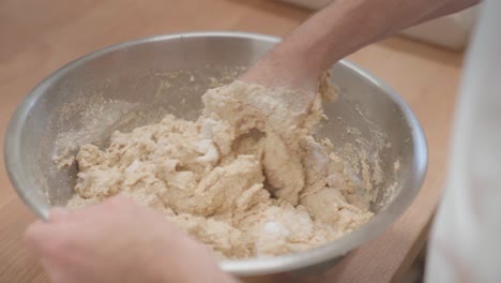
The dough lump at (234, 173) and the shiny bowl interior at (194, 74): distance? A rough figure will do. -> Close to 14 cm.
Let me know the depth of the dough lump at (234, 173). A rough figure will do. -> Approximately 74 cm.
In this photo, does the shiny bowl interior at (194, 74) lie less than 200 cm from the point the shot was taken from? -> yes
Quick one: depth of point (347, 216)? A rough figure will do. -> Roughly 74 cm from the viewpoint.
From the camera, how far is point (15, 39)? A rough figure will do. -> Roughly 98 cm.
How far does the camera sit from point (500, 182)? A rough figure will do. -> I'd say 51 cm.
